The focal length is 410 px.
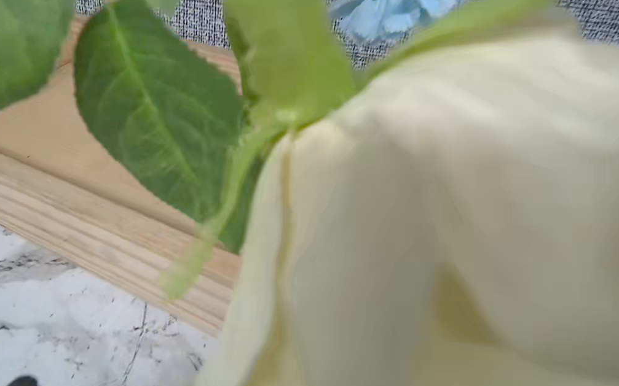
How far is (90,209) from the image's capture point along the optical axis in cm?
22.1

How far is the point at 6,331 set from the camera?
21.4 cm

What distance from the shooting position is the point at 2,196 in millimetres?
241

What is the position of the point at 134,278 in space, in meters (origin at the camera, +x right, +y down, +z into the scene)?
(-0.104, 0.047, 0.233)

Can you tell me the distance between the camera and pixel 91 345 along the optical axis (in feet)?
0.714

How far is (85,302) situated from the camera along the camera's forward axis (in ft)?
0.771

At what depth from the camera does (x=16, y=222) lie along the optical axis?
252mm

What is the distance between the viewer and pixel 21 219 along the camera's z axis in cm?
24.7

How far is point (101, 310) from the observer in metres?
0.233

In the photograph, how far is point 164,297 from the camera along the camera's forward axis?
9.05 inches
